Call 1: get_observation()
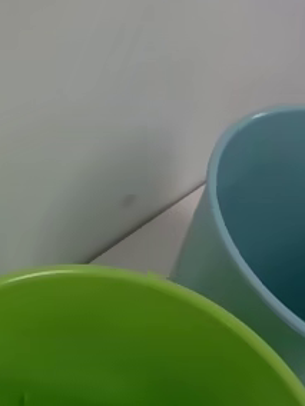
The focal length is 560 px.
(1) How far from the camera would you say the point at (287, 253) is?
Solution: approximately 40.1 cm
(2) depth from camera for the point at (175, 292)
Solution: approximately 21.5 cm
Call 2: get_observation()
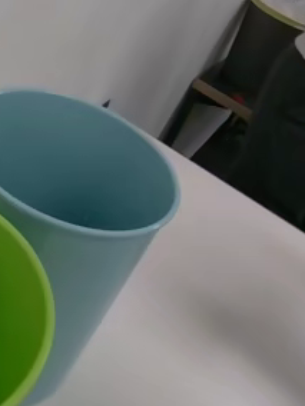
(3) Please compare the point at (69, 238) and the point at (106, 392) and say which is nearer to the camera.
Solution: the point at (69, 238)
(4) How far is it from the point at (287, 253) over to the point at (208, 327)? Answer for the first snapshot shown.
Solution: approximately 19.9 cm
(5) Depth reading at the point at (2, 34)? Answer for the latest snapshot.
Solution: approximately 55.2 cm
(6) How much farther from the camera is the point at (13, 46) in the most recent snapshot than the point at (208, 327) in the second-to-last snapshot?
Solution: 36.7 cm
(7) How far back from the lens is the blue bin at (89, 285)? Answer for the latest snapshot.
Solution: approximately 38.0 cm
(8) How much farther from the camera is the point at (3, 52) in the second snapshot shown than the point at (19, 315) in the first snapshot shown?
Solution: 35.7 cm
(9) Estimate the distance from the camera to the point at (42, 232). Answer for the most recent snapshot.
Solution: approximately 33.5 cm
